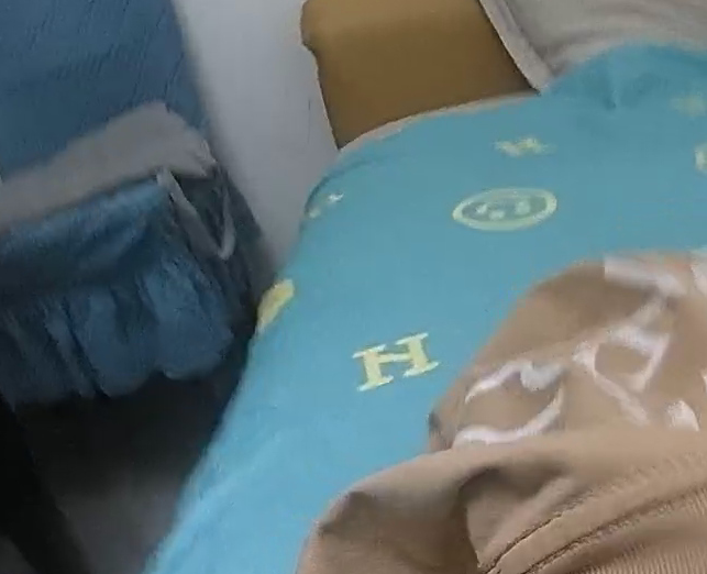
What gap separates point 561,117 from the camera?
79.5 centimetres

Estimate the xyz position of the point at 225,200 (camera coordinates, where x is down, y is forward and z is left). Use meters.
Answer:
(-0.107, 0.989, 0.154)

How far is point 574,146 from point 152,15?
2.353 ft

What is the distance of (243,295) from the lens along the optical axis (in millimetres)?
1158

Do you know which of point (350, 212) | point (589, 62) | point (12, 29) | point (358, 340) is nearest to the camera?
point (358, 340)

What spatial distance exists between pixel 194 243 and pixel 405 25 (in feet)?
1.261

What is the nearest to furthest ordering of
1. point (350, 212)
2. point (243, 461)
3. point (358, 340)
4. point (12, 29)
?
1. point (243, 461)
2. point (358, 340)
3. point (350, 212)
4. point (12, 29)

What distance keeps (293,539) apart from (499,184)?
1.332ft

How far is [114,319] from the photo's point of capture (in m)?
0.914

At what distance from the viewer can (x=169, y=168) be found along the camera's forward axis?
3.025ft

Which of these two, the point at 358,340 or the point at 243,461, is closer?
the point at 243,461

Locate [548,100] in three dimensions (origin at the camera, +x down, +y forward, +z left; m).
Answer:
(-0.204, 0.857, -0.210)

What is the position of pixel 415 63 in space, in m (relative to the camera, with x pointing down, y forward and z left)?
(-0.285, 1.016, -0.080)

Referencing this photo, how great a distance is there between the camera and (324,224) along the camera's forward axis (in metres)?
0.707

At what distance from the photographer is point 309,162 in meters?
1.248

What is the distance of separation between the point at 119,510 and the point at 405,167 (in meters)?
0.618

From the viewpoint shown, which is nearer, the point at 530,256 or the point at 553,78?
the point at 530,256

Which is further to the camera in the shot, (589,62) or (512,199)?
(589,62)

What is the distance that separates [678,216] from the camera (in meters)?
0.518

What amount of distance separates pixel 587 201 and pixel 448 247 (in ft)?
0.369

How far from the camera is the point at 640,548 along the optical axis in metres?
0.135

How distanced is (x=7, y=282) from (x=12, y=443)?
0.239 meters

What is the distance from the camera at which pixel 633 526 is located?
0.136 m
